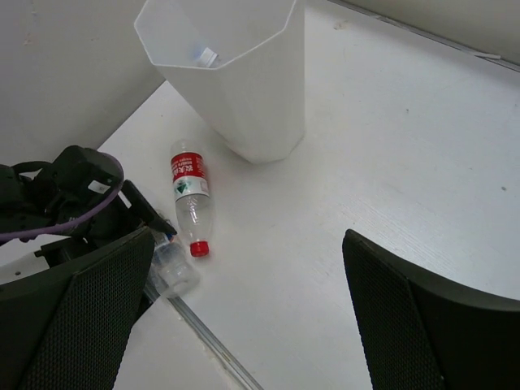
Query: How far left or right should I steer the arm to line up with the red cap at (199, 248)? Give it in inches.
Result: 3.9 left
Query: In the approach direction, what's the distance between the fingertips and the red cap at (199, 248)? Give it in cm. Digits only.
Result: 19.6
